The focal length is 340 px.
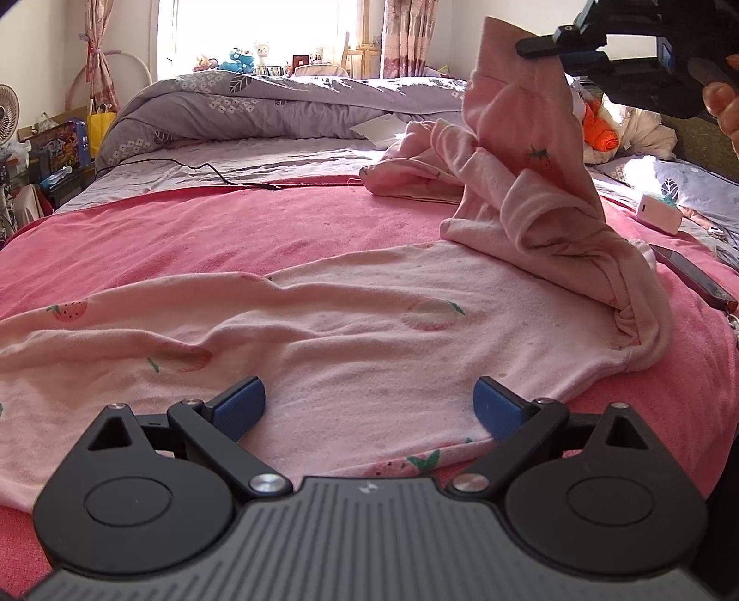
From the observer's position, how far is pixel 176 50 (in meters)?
2.039

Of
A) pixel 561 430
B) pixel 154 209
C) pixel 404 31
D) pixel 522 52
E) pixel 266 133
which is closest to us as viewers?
pixel 561 430

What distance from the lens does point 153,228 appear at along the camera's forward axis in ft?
1.089

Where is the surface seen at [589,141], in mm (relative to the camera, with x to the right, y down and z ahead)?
(832, -606, 1025)

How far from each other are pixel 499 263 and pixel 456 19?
2.787 metres

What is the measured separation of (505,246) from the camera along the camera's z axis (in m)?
0.266

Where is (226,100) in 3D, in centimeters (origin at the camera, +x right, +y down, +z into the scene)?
(-42.2, -57.9, 81.8)

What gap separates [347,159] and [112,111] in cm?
217.3

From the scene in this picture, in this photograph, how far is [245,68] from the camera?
7.708 feet

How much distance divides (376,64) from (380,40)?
8.02 inches

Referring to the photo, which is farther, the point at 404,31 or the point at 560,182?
the point at 404,31

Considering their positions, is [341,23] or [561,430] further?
[341,23]

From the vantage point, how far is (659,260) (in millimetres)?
352

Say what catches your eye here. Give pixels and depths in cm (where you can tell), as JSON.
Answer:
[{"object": "pink blanket", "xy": [232, 232], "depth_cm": 31.9}, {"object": "rolled purple duvet", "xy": [277, 106], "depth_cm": 86.0}, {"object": "small white box", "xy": [657, 215], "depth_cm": 48.7}, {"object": "pale pink garment", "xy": [350, 341], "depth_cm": 17.6}, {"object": "black cable", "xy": [219, 174]}, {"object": "phone", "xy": [692, 277]}]

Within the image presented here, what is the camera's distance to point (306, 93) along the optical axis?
87.2 centimetres

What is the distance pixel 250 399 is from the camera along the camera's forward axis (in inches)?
4.92

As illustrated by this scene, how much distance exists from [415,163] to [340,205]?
0.123 meters

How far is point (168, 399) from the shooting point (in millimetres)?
132
